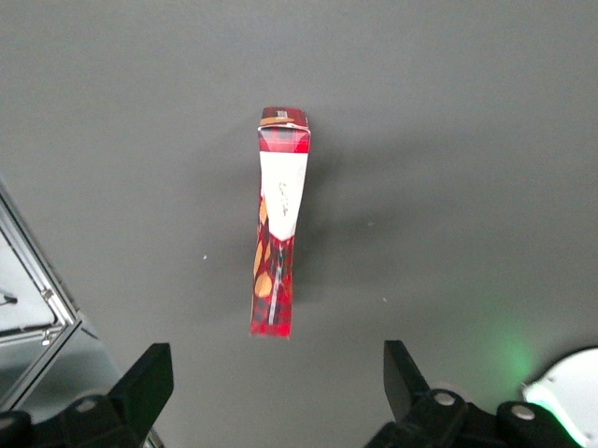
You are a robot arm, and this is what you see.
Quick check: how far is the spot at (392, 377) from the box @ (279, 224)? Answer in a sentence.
Between the spot at (392, 377) and the box @ (279, 224), the distance is 197 mm.
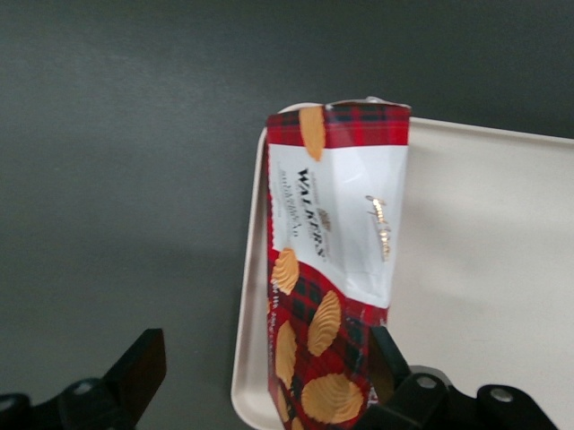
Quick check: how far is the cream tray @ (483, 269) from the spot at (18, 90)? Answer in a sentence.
Between the cream tray @ (483, 269) and the spot at (18, 90), the distance is 376 mm.
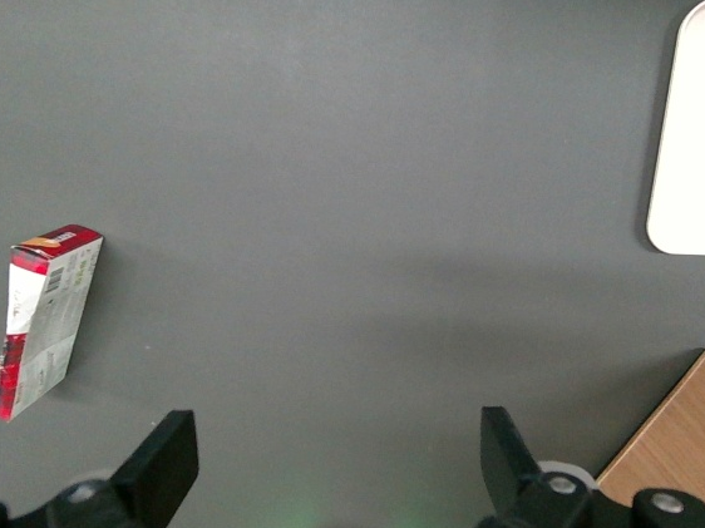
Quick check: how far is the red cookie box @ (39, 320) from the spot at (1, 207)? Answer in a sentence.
Between the red cookie box @ (39, 320) and the spot at (1, 207), the distance is 165 mm.
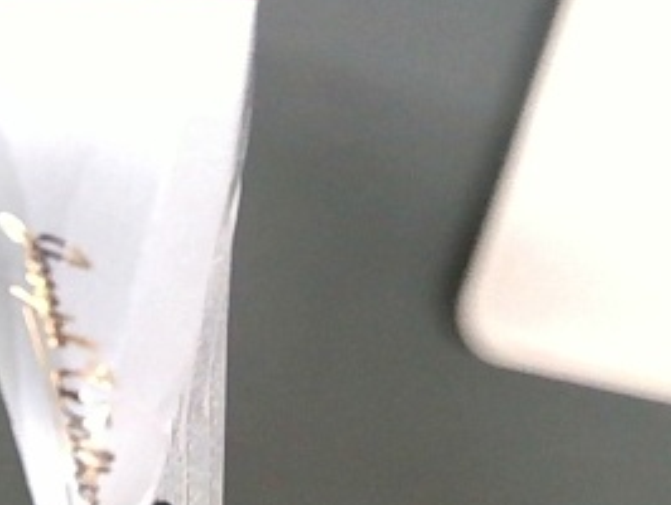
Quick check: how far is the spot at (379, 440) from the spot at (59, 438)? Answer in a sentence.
Between the spot at (379, 440) and the spot at (59, 438), the distance is 451 mm.
